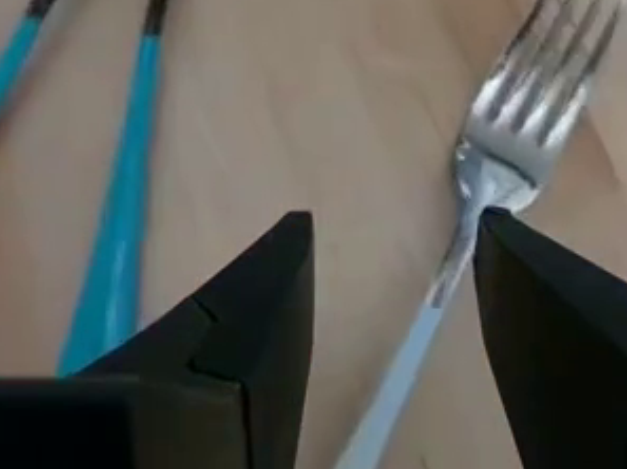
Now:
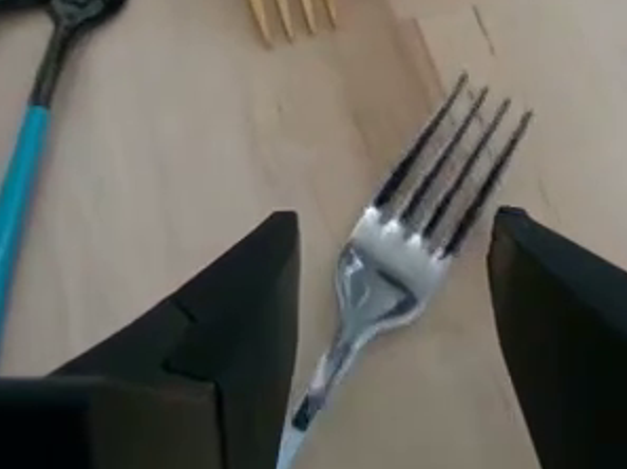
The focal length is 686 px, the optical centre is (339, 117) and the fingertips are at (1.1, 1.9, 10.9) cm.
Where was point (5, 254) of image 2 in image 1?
[137, 178]
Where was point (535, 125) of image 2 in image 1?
[626, 18]
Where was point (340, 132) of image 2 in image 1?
[438, 42]
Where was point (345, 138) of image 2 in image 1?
[442, 47]
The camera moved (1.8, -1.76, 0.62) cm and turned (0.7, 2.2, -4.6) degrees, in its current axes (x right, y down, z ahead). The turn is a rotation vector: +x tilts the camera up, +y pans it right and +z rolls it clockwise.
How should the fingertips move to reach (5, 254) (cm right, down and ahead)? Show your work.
In image 1: (137, 178)
Lens distortion: small
Corrected for the turn = (137, 178) rotated by (-0.7, -2.2, 4.6) degrees = (103, 170)
Disparity in x = 103 - 5 = 98 px
Pixels from centre = 103 - 339 = -236 px
Depth = (focal length · move right - pixels from centre · move ahead) / disparity = (686 · 1.8 - (-236) · 0.62) / 98 = (1234.8 - (-146.32)) / 98 = 1381.12 / 98 = 14.1 cm
Right of the camera = (x - centre x) · depth / focal length = (5 - 339) · 14.1 / 686 = -6.9 cm
Down from the camera = (y - centre y) · depth / focal length = (254 - 117) · 14.1 / 686 = 2.8 cm
Offset = (right, down, depth) - fingertips = (-6.9, 2.8, 14.1) - (1.1, 1.9, 10.9) = (-8.0, 0.9, 3.2) cm
Between the fingers? no
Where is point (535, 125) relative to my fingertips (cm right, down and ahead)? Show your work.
In image 1: (626, 18)
Lens distortion: small
Corrected for the turn = (626, 18) rotated by (-0.7, -2.2, 4.6) degrees = (602, 50)
Disparity in y = 50 - 125 = -75 px
Pixels from centre = 50 - 117 = -67 px
Depth = (focal length · move down - pixels from centre · move ahead) / disparity = (686 · (-1.76) - (-67) · 0.62) / (-75) = (-1207.36 - (-41.54)) / (-75) = -1165.82 / (-75) = 15.5 cm
Right of the camera = (x - centre x) · depth / focal length = (535 - 339) · 15.5 / 686 = 4.4 cm
Down from the camera = (y - centre y) · depth / focal length = (125 - 117) · 15.5 / 686 = 0.2 cm
Offset = (right, down, depth) - fingertips = (4.4, 0.2, 15.5) - (1.1, 1.9, 10.9) = (3.3, -1.7, 4.6) cm
Between the fingers? no
